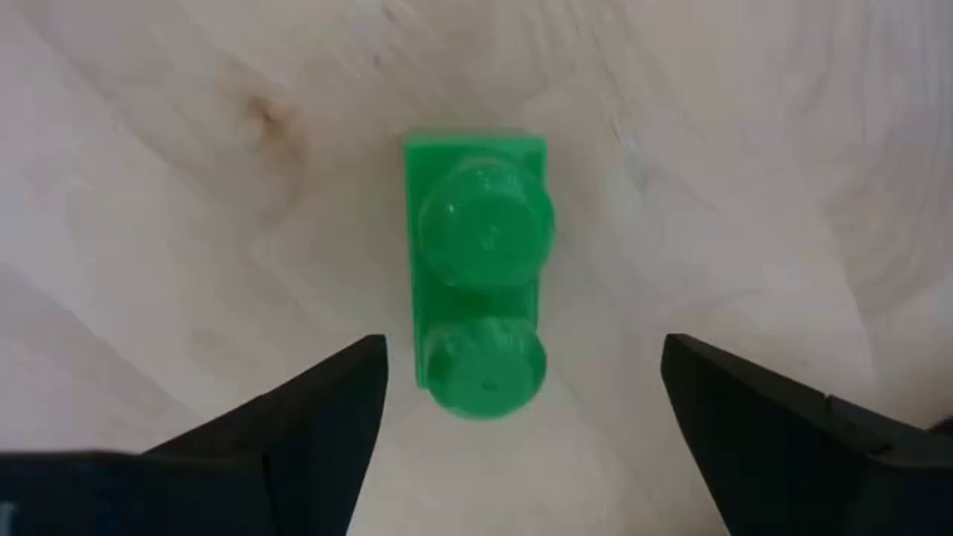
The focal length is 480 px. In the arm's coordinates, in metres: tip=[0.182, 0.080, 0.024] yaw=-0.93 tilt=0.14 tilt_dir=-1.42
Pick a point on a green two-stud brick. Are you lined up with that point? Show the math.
Green two-stud brick: pixel (477, 268)
Where the gripper would land: (525, 351)
Gap right in the image ≈ -0.012 m
Gap up in the image ≈ 0.024 m
Image right, in the arm's axes = (cos(yaw), sin(yaw)) = (cos(-0.93), sin(-0.93)) = (0.598, -0.802)
Image up, in the arm's axes = (-sin(yaw), cos(yaw)) = (0.802, 0.598)
Move = gap right · image right + gap up · image up = -0.012 · (0.598, -0.802) + 0.024 · (0.802, 0.598) = (0.012, 0.024) m
New position = tip + move = (0.182, 0.080) + (0.012, 0.024) = (0.194, 0.104) m
Length of the move = √(0.012² + 0.024²) = 0.027 m
Lined up (within 0.02 m)? 0.027 ≥ 0.02, so no
